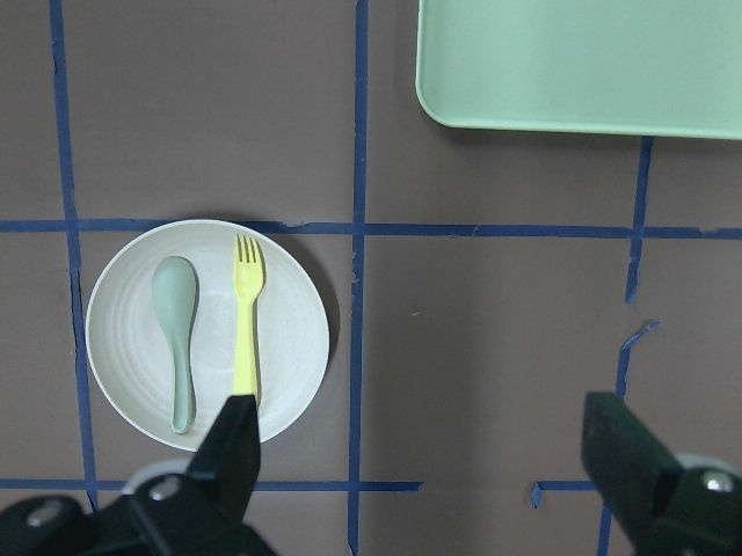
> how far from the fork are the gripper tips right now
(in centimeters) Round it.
32
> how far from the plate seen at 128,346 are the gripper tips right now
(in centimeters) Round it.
38
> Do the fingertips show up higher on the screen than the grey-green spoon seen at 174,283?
no
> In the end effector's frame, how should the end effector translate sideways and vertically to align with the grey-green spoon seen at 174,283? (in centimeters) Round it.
19 to the left; 3 down
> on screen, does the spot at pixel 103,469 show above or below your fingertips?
below
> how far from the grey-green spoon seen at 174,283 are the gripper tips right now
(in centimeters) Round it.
35
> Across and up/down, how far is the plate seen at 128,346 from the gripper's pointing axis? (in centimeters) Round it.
23 to the left; 8 down
